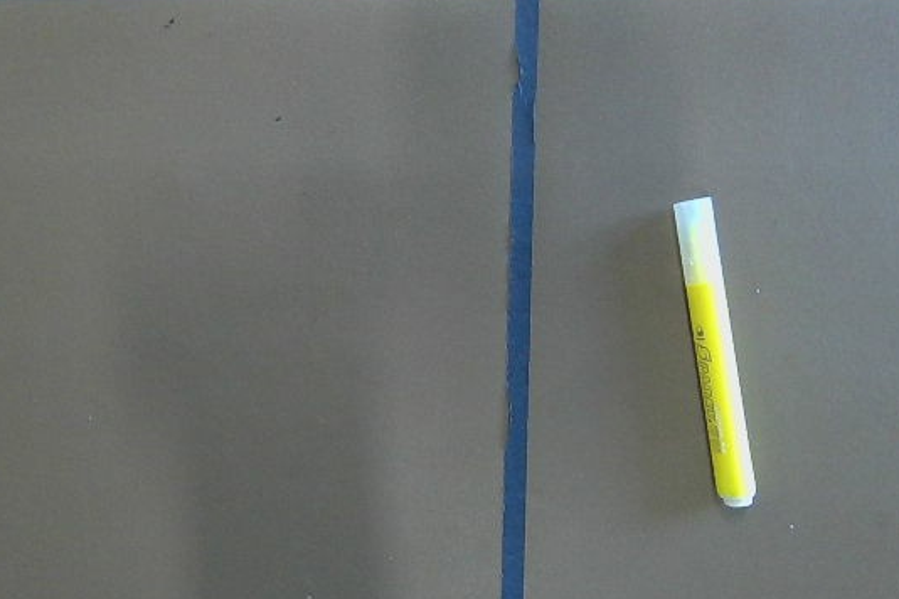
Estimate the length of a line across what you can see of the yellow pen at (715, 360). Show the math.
True size ≈ 13.3 cm
Edges: (691, 201), (738, 507)
Apparent size = √((738 − 691)² + (507 − 201)²) = 310 px
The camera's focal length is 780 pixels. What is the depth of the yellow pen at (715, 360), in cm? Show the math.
Distance from the camera = focal length × true size ÷ apparent size = 780 × 13.3 ÷ 310 = 33.5 cm
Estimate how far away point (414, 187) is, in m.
0.35
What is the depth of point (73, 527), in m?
0.37
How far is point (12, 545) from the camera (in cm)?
36.9
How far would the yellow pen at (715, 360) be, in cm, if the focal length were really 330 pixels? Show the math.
Distance from the camera = focal length × true size ÷ apparent size = 330 × 13.3 ÷ 310 = 14.2 cm
